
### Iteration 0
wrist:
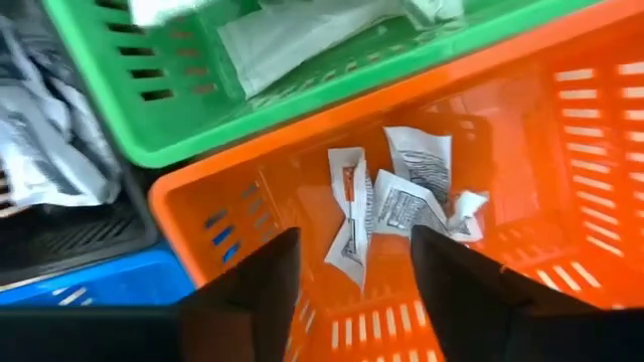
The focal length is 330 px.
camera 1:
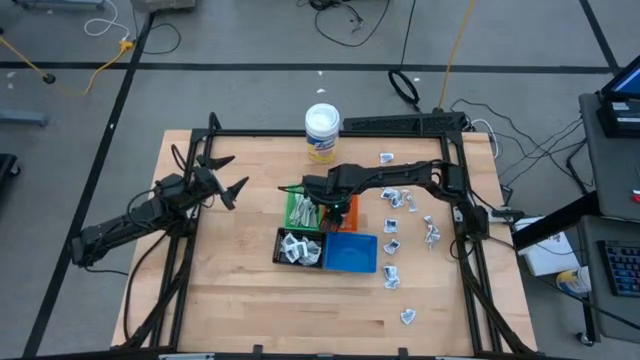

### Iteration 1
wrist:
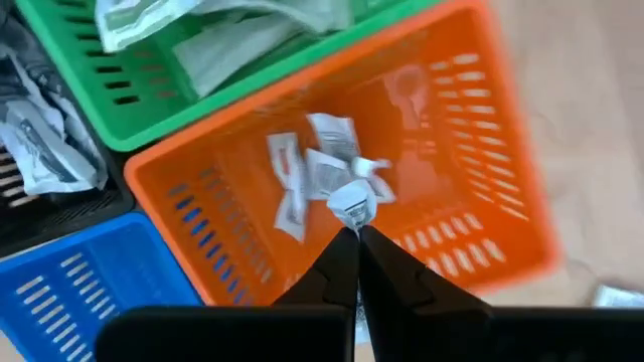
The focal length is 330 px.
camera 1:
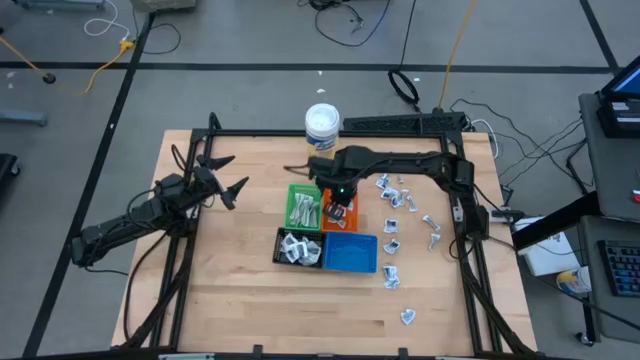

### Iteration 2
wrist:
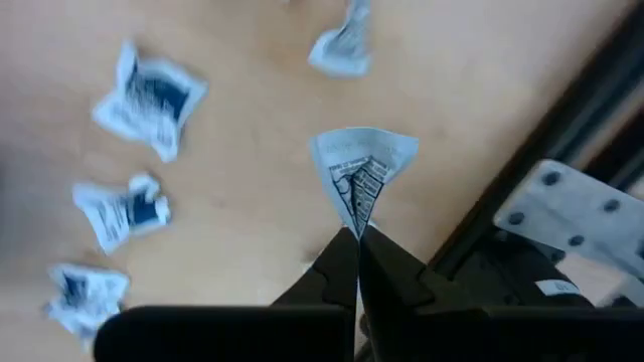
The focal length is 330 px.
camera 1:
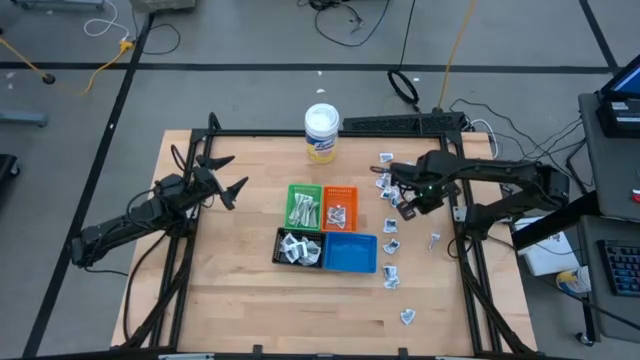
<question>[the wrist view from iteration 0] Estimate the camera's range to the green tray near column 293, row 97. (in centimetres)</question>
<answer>8.4 centimetres.</answer>
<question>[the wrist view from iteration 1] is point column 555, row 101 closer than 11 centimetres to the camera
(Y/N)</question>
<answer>N.</answer>
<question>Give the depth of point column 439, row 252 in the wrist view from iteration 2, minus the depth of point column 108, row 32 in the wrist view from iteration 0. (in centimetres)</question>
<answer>15.7 centimetres.</answer>
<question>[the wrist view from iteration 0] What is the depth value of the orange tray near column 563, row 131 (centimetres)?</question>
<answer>12.7 centimetres.</answer>
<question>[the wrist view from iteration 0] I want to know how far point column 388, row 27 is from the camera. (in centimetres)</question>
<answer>11.9 centimetres.</answer>
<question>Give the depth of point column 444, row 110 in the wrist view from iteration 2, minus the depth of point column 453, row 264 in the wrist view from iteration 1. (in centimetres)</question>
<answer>3.4 centimetres.</answer>
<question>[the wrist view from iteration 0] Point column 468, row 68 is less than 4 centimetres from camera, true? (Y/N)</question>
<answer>N.</answer>
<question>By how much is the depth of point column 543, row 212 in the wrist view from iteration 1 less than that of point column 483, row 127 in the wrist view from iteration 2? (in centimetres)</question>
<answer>7.2 centimetres.</answer>
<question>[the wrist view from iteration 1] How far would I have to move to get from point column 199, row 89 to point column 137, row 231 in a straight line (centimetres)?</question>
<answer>10.4 centimetres.</answer>
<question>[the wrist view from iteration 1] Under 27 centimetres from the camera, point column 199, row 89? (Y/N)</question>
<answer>Y.</answer>
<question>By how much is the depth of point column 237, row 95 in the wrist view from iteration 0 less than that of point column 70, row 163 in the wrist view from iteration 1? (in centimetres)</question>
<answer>3.2 centimetres.</answer>
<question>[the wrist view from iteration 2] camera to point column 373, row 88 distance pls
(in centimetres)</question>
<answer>17.9 centimetres.</answer>
